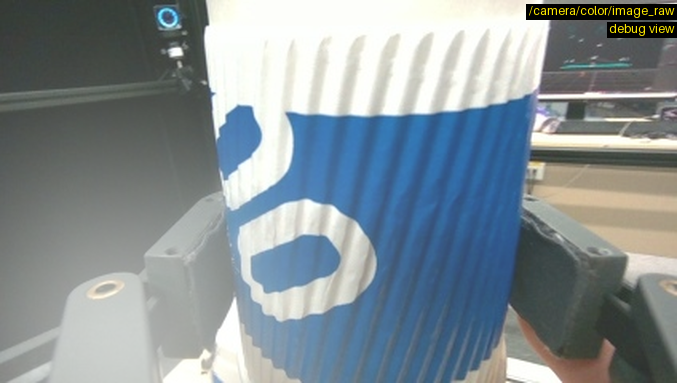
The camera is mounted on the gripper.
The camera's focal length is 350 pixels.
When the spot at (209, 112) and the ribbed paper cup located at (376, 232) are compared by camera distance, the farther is the spot at (209, 112).
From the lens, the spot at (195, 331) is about 7.0 cm away.
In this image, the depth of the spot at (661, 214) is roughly 120.3 cm.
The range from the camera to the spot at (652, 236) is 123.6 cm.
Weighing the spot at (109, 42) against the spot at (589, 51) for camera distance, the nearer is the spot at (109, 42).
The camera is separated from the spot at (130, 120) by 104.2 cm.
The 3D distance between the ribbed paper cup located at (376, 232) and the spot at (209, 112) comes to 128.6 cm.
